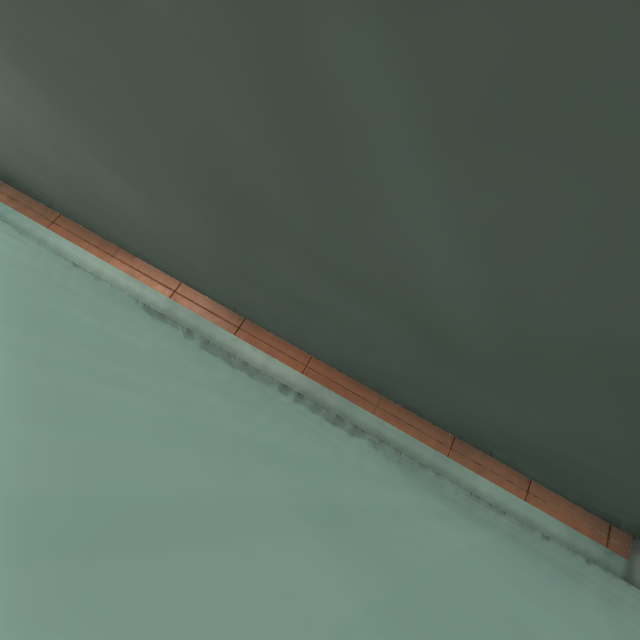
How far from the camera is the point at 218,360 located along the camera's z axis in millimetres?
387

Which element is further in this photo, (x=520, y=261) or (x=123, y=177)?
(x=123, y=177)

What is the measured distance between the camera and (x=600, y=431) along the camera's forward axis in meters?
0.369

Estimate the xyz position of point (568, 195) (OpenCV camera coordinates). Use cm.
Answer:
(13.2, -6.6, 13.7)

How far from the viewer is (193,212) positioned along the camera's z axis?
1.374 feet

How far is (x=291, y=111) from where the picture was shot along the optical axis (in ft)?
0.574

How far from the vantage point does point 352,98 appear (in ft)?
0.488

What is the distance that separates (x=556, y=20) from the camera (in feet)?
0.302

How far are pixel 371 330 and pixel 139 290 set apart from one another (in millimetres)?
1284

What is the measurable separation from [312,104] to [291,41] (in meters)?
0.030

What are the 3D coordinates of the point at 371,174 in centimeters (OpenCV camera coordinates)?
(3.7, -10.6, 18.7)

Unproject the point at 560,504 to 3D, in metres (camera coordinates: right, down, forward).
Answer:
(1.073, 0.823, 1.149)

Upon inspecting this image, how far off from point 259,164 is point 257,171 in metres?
0.011

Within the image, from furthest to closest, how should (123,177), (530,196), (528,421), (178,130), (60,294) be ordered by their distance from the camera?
(528,421)
(123,177)
(178,130)
(60,294)
(530,196)

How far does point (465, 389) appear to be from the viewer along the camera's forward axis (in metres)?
0.511

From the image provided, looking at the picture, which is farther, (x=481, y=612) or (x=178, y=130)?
(x=178, y=130)

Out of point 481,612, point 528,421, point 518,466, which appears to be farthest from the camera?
point 518,466

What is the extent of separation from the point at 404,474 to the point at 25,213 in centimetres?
208.2

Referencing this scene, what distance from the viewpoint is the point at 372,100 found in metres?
0.144

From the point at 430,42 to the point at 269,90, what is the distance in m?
0.104

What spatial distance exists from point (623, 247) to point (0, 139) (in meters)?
1.145

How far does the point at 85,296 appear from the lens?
0.240 meters
